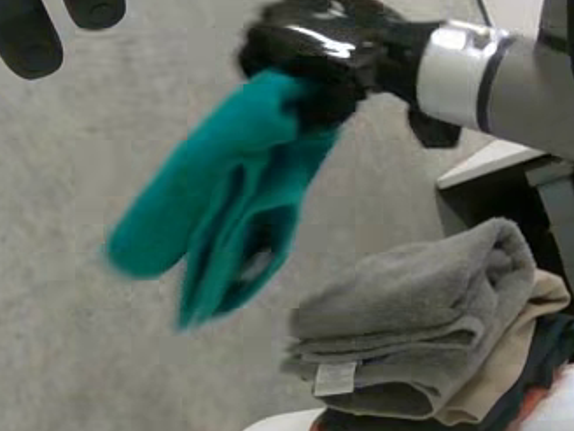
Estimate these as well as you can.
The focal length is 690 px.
[request] Point (238,342) is how far from the camera? Tell me briefly.
[reply] Approximately 40.5 inches.
[request] please estimate depth for point (394,214)
Answer in a sentence.
[reply] Its depth is about 61.8 inches.
[request] Estimate depth: point (172,13). Tell me briefly.
[reply] Estimated at 44.2 inches.
[request] What distance separates point (14,354) from the camera? Tell me briefly.
[reply] Maybe 29.0 inches.
[request] Compared to point (485,428), how much farther from the lens is point (102,268)? Tell me briefly.
[reply] About 9.8 inches further away.
